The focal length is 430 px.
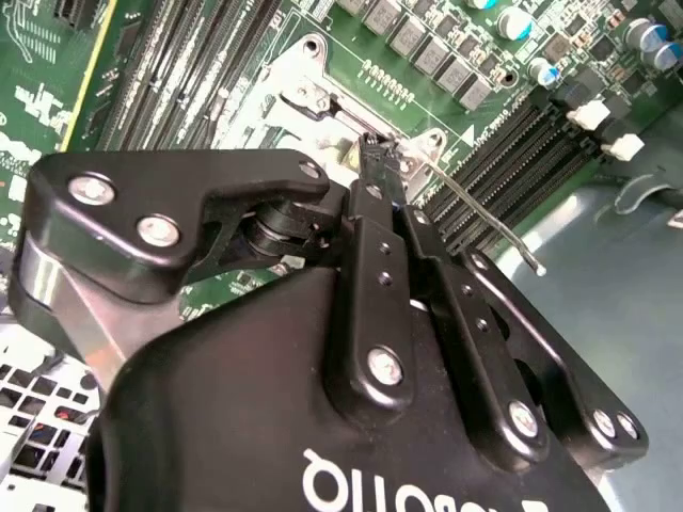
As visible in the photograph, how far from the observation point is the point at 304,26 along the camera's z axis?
13.8 centimetres

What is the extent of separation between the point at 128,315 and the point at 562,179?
164 mm

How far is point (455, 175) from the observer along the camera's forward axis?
0.556 ft

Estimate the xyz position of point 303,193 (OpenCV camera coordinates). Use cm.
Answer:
(-0.9, -1.6, 11.3)

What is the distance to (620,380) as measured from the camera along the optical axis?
13.1 centimetres

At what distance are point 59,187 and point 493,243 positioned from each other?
16.6 centimetres

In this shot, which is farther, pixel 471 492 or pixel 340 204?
pixel 340 204

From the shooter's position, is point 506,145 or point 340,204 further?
point 506,145

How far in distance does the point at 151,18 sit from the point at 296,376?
0.127 m

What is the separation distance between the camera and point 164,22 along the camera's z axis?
135 millimetres

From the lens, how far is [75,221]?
0.067 metres

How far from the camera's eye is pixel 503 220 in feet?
0.595

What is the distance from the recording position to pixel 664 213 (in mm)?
144

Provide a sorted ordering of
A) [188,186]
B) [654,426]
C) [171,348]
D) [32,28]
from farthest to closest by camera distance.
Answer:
[32,28]
[654,426]
[188,186]
[171,348]

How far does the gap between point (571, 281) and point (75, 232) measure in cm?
16.5

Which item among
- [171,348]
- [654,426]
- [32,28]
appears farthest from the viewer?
[32,28]

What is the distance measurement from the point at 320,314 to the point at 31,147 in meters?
0.151

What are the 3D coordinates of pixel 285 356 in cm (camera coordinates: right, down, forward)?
(-0.9, 1.7, 7.0)

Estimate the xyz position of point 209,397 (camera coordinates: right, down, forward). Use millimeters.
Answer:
(-18, 20, 58)

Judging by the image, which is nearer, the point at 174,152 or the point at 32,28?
the point at 174,152

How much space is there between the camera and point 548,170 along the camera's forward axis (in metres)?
0.167

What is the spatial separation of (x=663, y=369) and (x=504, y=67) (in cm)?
10.8

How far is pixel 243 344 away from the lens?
6.8 centimetres
